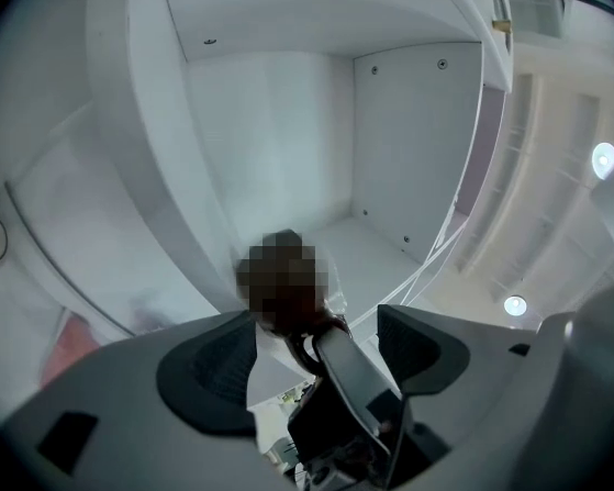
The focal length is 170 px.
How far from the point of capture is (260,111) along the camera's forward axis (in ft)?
0.726

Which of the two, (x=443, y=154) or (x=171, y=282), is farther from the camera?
(x=171, y=282)

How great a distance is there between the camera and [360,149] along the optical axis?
0.333m

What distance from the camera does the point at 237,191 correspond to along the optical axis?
0.288 m

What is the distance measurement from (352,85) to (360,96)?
1.26 inches

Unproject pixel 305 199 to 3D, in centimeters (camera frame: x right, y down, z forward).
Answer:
(-0.3, -10.7, 37.3)

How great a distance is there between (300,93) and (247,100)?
96 mm

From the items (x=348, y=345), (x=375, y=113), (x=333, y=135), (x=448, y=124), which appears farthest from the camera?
(x=333, y=135)

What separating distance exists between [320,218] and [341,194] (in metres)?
0.083

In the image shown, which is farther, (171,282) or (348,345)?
(171,282)

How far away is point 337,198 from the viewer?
16.40 inches

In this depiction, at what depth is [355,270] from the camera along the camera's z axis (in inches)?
13.13

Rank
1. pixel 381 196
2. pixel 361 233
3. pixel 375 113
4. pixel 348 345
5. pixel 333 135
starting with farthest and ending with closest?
pixel 361 233 → pixel 381 196 → pixel 333 135 → pixel 375 113 → pixel 348 345

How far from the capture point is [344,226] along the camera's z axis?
1.447ft

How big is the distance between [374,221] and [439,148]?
0.763 feet

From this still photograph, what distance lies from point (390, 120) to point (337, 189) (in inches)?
7.91

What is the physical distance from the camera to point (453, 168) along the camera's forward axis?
0.185m

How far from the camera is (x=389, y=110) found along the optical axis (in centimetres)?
22.4

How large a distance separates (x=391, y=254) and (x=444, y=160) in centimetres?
22.0

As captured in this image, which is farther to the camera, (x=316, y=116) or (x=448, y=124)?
(x=316, y=116)

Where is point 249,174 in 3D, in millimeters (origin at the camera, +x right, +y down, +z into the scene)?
(-106, -130, 280)

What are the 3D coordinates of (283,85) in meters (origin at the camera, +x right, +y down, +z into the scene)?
(-0.042, -0.270, 0.207)

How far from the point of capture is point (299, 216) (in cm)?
39.4
